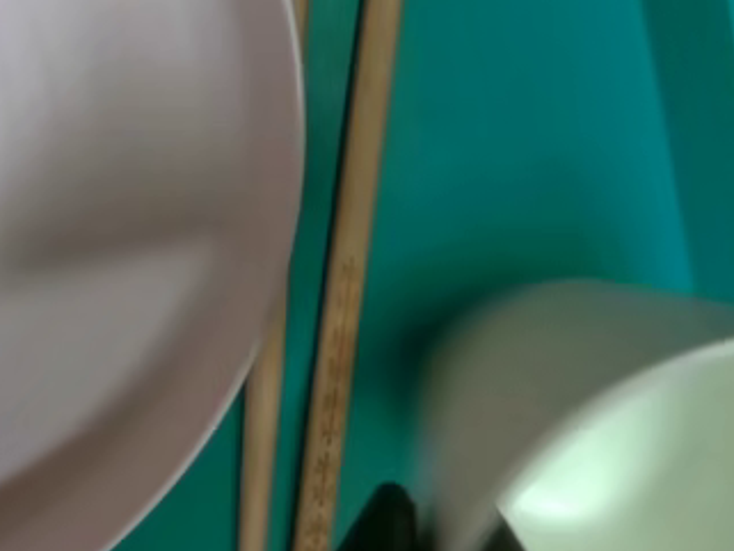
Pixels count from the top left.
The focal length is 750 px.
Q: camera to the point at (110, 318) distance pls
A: About 14.2 cm
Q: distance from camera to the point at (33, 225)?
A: About 13.8 cm
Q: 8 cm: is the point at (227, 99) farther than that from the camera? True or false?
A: True
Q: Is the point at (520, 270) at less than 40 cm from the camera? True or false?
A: True
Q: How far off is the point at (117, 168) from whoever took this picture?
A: About 13.9 cm
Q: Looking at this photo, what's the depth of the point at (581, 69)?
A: About 15.3 cm
